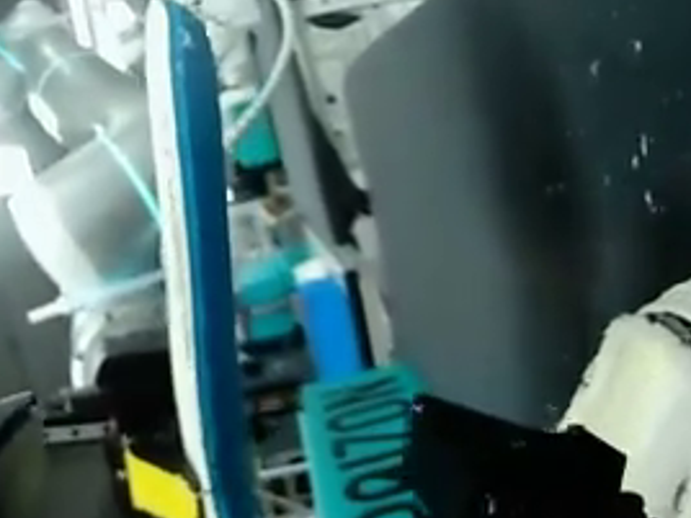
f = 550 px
From the lens, the point at [594, 96] is about 20.7 cm away.
The distance from the camera to the point at [591, 256] is 24.4 cm.
The vector from the point at [83, 313] to the point at [591, 256] has a length of 34.5 cm.
The distance between the lens and the point at [220, 199] is 11.0 cm.
The distance separating the point at [398, 503] and the point at [594, 96] is roughly 37.2 cm.
The distance of the point at [416, 60] from the point at [220, 199] is about 34.4 cm.
